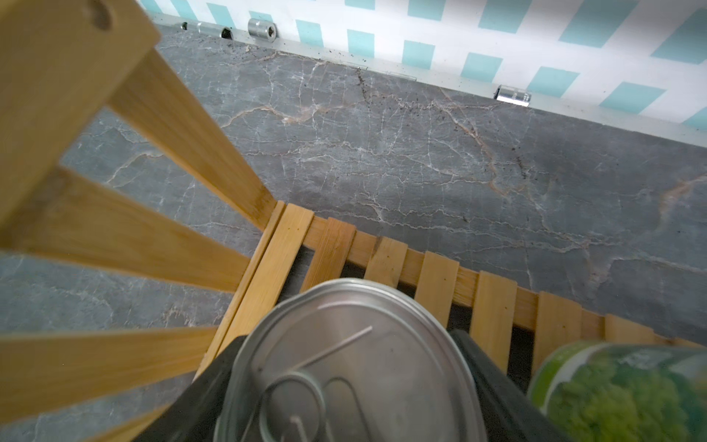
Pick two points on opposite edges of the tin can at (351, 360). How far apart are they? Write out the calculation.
True size ≈ 6.9 cm
Opposite edges: (234, 360), (463, 360)
Size in pixels = 463 - 234 = 229 px
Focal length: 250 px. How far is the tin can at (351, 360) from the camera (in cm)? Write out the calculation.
Depth = focal length · true size / size in pixels = 250 · 6.9 / 229 = 7.5 cm
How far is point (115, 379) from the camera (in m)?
0.090
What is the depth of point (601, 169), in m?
0.177
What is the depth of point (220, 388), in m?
0.072
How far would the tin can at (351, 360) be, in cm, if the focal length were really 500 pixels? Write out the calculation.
Depth = focal length · true size / size in pixels = 500 · 6.9 / 229 = 15.1 cm
